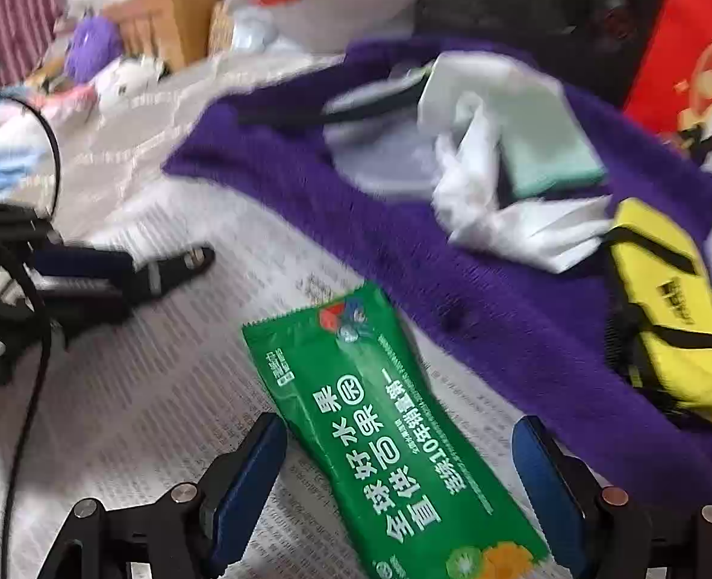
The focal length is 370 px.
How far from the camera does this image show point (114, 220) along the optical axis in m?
0.196

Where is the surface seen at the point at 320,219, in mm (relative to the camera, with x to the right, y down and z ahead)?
(-15, -29, 153)

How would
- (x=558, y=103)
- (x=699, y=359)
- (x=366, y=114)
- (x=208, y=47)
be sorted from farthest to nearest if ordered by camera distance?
(x=208, y=47) > (x=366, y=114) > (x=558, y=103) > (x=699, y=359)

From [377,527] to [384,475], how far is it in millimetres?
17

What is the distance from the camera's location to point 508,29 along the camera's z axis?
0.231 meters

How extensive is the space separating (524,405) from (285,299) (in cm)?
10.1

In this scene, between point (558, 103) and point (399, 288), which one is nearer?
point (399, 288)

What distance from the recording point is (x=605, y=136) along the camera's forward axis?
0.202 metres

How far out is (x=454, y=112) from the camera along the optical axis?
168 mm

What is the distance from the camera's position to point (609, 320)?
12.0 cm

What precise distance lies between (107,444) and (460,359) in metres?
0.144

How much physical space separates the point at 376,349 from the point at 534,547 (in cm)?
9.0

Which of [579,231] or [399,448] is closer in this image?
[399,448]

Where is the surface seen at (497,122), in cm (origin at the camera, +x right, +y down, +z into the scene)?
(6.5, -8.2, 15.6)

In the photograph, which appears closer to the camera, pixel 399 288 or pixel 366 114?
pixel 399 288

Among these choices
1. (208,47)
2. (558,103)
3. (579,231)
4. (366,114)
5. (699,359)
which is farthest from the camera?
(208,47)

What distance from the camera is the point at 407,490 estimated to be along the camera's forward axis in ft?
0.338

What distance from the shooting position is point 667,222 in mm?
133

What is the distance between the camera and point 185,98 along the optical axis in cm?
30.0

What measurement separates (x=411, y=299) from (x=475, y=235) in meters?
0.040

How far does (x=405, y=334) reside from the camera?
0.138 metres

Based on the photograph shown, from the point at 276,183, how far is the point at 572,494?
16.3 cm

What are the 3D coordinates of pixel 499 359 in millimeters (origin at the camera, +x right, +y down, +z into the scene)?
(45, 22, 110)
